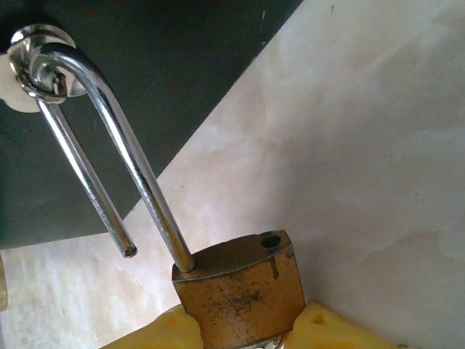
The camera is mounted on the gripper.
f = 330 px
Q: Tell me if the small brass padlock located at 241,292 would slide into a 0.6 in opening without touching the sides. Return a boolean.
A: False
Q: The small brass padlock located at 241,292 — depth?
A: Roughly 3.1 in
